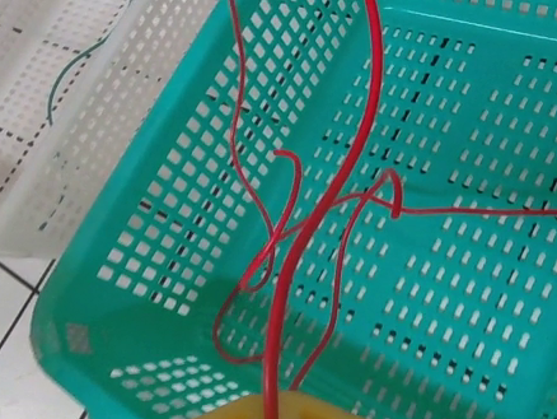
Please determine whether the surface at (213, 119) is closer to the camera than the surface at (36, 15).
A. No
B. Yes
Answer: B
24 centimetres — is the surface at (237, 158) closer than that to the camera?
A. Yes
B. No
Answer: B
What is the depth value of the surface at (243, 175)?
A. 32.2 centimetres
B. 50.5 centimetres
Answer: A
